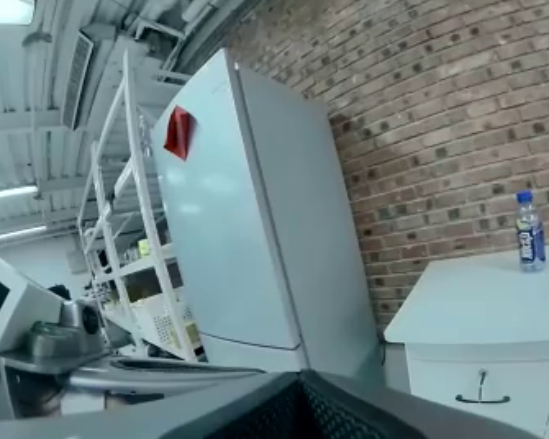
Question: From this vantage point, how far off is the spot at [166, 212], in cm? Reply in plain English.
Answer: Measured from the camera, the spot at [166, 212] is 90.2 centimeters away.

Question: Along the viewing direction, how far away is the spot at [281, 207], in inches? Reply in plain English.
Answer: From the viewpoint of this photo, the spot at [281, 207] is 25.8 inches away.

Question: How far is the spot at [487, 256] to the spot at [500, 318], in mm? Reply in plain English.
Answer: As the crow flies, the spot at [487, 256] to the spot at [500, 318] is 476 millimeters.

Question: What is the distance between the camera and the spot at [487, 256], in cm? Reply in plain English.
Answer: The estimated depth of the spot at [487, 256] from the camera is 65.9 centimeters.

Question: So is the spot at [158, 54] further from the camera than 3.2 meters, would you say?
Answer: no

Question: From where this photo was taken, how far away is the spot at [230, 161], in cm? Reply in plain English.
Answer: From where the picture was taken, the spot at [230, 161] is about 62.9 centimeters away.

